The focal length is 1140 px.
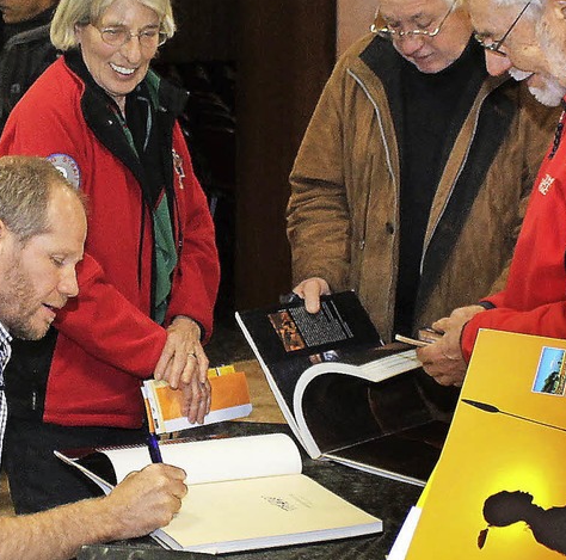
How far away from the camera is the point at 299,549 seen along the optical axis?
1788mm

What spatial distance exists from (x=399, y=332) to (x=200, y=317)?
49 centimetres

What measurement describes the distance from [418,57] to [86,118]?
79cm

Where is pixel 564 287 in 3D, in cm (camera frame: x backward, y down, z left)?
(-193, 1, -48)

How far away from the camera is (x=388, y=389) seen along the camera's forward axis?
7.85 feet

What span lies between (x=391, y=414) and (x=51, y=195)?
33.9 inches

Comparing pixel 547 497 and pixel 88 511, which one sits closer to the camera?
pixel 547 497

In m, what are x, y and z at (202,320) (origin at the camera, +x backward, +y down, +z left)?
(-2.72, 0.10, 0.19)

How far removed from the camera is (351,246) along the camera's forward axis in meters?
2.83

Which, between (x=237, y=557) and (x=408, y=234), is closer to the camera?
(x=237, y=557)

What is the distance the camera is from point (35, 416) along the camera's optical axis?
2.46 meters

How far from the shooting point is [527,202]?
2630 millimetres

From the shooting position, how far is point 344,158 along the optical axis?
2.85 metres

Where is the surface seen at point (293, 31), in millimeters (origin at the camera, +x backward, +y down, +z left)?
(-5957, -1297, -53)

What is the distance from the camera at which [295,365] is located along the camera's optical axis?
2.27 m

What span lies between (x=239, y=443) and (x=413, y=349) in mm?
410

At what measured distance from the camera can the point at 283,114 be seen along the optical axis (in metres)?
6.22

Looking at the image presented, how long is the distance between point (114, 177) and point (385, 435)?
815 millimetres

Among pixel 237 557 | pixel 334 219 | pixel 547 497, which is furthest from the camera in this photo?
pixel 334 219

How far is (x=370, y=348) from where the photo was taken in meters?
2.40

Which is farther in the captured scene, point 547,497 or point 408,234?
point 408,234

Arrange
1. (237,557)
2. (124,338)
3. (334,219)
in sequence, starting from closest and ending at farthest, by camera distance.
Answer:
(237,557)
(124,338)
(334,219)

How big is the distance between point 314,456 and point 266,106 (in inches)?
171
